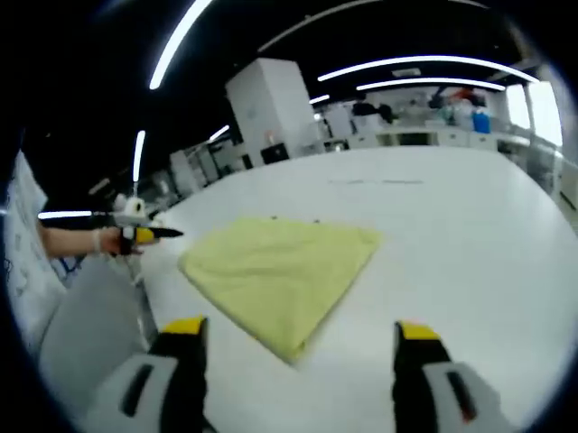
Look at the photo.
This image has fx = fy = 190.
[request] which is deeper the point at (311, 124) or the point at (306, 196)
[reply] The point at (311, 124)
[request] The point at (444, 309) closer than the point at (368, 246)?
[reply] Yes
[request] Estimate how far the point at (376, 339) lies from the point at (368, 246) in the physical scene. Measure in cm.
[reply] Roughly 13.9 centimetres
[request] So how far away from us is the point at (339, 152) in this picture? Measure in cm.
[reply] Roughly 107.6 centimetres
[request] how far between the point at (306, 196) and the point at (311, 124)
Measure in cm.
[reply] Roughly 247.5 centimetres
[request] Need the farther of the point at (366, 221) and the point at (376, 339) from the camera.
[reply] The point at (366, 221)
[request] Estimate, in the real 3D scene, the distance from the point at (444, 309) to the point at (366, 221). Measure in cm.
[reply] Roughly 20.5 centimetres
